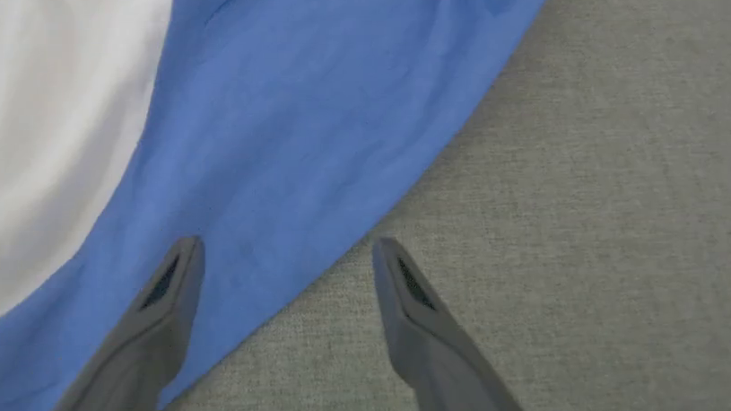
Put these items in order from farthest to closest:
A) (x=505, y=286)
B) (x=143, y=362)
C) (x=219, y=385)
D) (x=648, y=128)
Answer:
(x=648, y=128) → (x=505, y=286) → (x=219, y=385) → (x=143, y=362)

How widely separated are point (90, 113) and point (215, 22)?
2.60 inches

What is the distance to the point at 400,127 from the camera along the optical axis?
17.0 centimetres

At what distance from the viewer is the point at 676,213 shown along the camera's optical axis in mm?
173

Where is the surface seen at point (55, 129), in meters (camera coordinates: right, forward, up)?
(-0.114, 0.147, 0.028)

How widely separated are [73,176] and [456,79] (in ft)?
0.485

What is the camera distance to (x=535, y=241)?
6.34 inches

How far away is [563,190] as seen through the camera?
0.559 feet

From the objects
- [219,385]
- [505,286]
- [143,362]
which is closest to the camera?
[143,362]

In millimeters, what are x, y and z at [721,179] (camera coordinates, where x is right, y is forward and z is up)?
(131, 183, 10)

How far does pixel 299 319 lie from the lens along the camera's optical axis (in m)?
0.143

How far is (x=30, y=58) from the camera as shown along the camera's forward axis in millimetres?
157

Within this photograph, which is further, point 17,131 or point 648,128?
point 648,128

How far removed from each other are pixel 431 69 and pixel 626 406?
0.130 m

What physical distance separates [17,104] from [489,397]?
18.1 cm

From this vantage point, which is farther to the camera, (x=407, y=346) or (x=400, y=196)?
(x=400, y=196)

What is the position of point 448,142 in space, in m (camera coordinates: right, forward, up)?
(0.031, 0.173, 0.024)

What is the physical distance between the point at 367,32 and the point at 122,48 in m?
0.101

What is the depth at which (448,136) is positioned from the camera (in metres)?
0.169

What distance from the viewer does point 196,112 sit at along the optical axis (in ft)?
0.519

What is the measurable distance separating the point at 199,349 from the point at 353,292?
0.053 m

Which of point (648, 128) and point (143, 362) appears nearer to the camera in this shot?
point (143, 362)

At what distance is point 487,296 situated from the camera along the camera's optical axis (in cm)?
15.2
